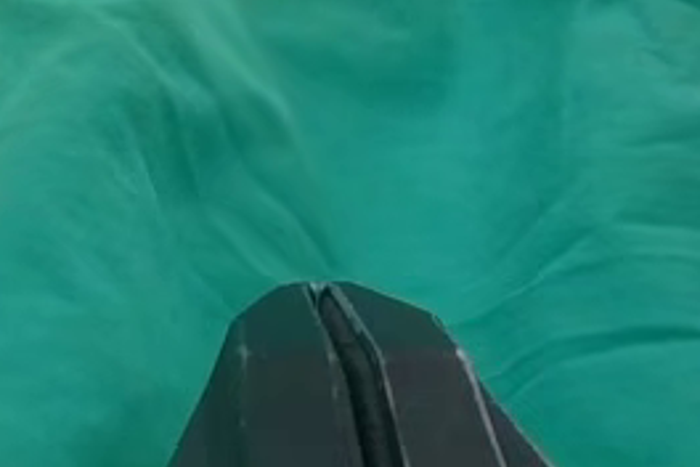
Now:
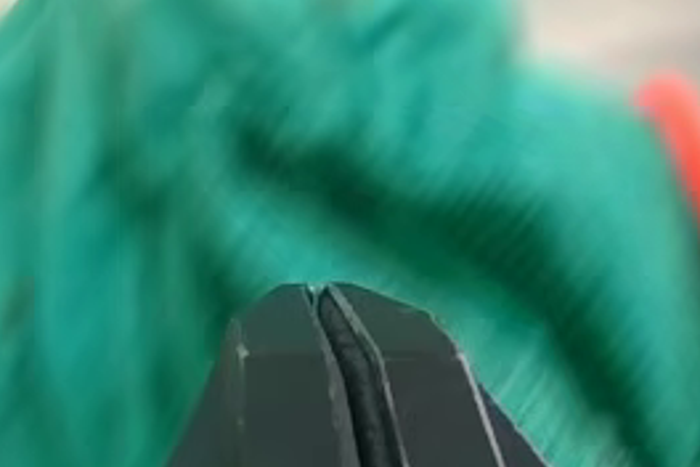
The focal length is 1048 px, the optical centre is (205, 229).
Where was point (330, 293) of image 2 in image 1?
on the gripper
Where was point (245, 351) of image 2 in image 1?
on the gripper
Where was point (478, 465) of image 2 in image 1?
on the gripper
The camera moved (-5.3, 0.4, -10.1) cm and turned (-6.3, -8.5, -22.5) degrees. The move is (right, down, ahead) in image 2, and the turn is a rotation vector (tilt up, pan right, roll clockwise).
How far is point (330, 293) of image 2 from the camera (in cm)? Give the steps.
Match in image 1: it moves with the camera, so can't triangulate
Depth by eye ≈ 8.7 cm
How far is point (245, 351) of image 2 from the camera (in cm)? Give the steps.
Match in image 1: it moves with the camera, so can't triangulate
Depth by eye ≈ 7.5 cm
